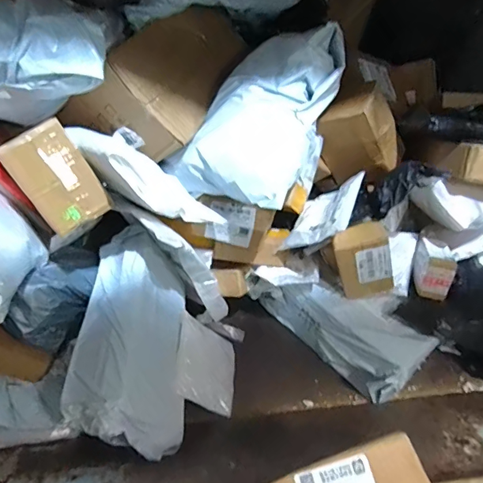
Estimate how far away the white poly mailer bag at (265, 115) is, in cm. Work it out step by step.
Endpoints: (335, 23), (209, 195)
True span ~ 33.5 cm
Apparent span = sqrt((335 - 209)**2 + (195 - 23)**2) = 213 px
Focal length ~ 440 px
Distance = focal length * true span / apparent span = 440 * 33.5 / 213 = 69.2 cm
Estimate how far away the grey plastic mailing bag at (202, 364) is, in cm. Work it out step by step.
Endpoints: (185, 312), (229, 416)
True span ~ 18.3 cm
Apparent span = sqrt((229 - 185)**2 + (416 - 312)**2) = 113 px
Distance = focal length * true span / apparent span = 440 * 18.3 / 113 = 71.3 cm
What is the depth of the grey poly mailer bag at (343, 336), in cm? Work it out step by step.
Endpoints: (257, 268), (399, 393)
True span ~ 33.0 cm
Apparent span = sqrt((399 - 257)**2 + (393 - 268)**2) = 189 px
Distance = focal length * true span / apparent span = 440 * 33.0 / 189 = 76.8 cm
